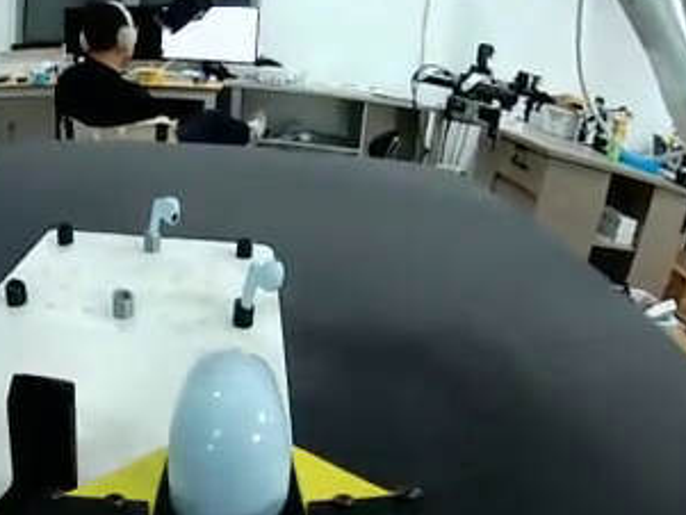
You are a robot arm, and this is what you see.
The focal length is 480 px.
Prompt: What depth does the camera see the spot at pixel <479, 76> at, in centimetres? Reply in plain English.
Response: Seen from the camera, the spot at pixel <479, 76> lies at a depth of 188.1 cm.

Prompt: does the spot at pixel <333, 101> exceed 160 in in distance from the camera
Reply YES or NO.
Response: NO.

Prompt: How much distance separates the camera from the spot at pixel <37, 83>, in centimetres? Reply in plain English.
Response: The spot at pixel <37, 83> is at a depth of 181.9 cm.

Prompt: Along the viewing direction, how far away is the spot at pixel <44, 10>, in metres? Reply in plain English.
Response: Measured from the camera, the spot at pixel <44, 10> is 2.373 m away.

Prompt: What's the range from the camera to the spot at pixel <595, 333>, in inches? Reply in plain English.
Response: The distance between the lens and the spot at pixel <595, 333> is 12.3 in.

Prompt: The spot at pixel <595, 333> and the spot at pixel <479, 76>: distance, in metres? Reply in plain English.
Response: The direct distance between the spot at pixel <595, 333> and the spot at pixel <479, 76> works out to 1.811 m.

